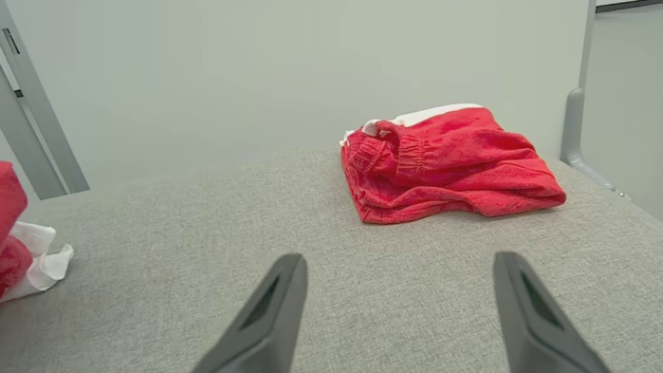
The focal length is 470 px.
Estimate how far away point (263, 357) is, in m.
0.081
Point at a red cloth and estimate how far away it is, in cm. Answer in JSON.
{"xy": [439, 165], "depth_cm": 34.7}
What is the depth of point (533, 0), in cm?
86.9
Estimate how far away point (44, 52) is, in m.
0.653
